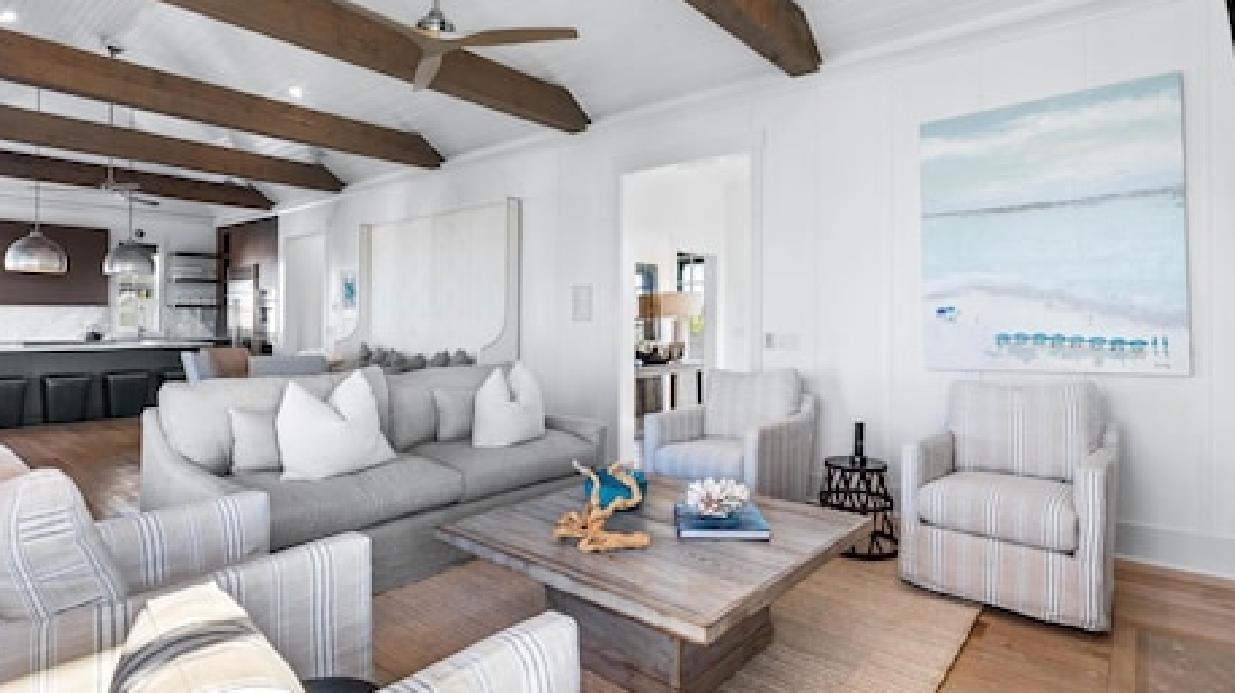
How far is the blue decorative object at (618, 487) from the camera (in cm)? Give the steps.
Edge pixels: (581, 486), (647, 491)
True size ≈ 25.2 cm
Size in pixels = √((647 - 581)² + (491 - 486)²) = 66 px
Focal length ≈ 710 px
Depth = focal length × true size / size in pixels = 710 × 25.2 / 66 = 271.1 cm
